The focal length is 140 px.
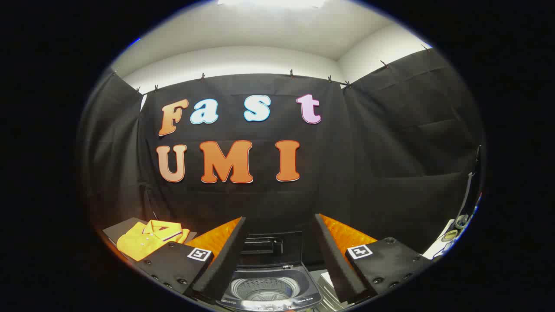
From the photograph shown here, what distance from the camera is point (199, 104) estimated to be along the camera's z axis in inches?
35.77

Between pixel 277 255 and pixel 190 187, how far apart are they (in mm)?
789

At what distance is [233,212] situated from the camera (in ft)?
2.947

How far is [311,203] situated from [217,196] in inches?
26.40

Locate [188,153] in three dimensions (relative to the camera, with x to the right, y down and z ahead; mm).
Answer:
(-662, -71, 862)

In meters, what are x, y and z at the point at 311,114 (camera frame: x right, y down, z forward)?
(0.228, -0.420, 1.020)

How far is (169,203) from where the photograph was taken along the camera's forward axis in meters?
0.855

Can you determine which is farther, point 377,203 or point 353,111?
point 353,111

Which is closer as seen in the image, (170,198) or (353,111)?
(170,198)

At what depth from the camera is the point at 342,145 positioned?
1027mm

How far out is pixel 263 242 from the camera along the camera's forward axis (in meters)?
0.447

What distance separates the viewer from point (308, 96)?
1.044 m

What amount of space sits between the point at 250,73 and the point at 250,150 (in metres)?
0.916

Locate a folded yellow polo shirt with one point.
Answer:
(150, 238)

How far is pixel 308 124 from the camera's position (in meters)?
1.005

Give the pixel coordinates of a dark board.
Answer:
(116,232)

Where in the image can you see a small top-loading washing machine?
(269,290)

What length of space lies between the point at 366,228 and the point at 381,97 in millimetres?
1178

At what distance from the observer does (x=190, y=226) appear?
88.2cm
